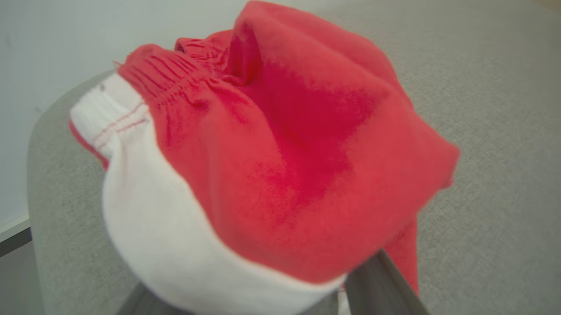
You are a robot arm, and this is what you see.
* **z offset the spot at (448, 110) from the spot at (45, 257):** 4.7 centimeters.
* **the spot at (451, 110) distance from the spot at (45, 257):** 30.5 centimeters.
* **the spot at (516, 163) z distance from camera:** 14.9 centimeters.
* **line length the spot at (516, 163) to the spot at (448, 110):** 6.1 centimeters.
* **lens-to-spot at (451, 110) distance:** 16.9 centimeters.
